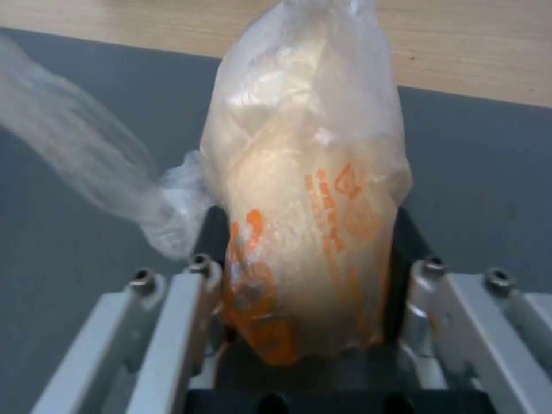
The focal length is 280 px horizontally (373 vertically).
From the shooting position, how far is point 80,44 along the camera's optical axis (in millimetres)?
242

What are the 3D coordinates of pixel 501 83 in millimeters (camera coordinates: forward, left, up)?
(201, -162, 67)

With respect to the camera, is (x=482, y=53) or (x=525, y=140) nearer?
(x=525, y=140)

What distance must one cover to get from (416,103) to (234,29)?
16.9cm

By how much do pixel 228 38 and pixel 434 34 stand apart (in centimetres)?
18.6

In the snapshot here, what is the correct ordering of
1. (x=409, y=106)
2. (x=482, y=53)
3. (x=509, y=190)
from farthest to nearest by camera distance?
1. (x=482, y=53)
2. (x=409, y=106)
3. (x=509, y=190)

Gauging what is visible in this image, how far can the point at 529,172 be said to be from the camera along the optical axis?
0.484ft

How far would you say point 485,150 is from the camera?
15.7 centimetres

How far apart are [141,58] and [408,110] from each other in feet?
0.668

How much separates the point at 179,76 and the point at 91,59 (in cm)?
8.2

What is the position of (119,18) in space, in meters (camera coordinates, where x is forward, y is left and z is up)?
(0.285, 0.161, 0.145)

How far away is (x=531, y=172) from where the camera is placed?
14.8 cm

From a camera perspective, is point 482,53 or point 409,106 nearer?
point 409,106

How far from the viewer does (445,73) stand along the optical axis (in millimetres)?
211

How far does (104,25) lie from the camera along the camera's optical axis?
0.895 feet

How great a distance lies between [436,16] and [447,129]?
0.161 meters

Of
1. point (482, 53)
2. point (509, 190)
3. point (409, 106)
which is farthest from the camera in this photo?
point (482, 53)

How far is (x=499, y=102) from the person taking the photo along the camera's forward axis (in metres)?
0.183

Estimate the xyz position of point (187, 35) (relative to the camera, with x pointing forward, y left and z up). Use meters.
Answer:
(0.254, 0.081, 0.117)

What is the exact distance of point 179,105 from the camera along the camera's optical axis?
193mm

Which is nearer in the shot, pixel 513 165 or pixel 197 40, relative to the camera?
pixel 513 165

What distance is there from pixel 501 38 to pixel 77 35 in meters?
0.386

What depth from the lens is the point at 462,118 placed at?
0.174 meters
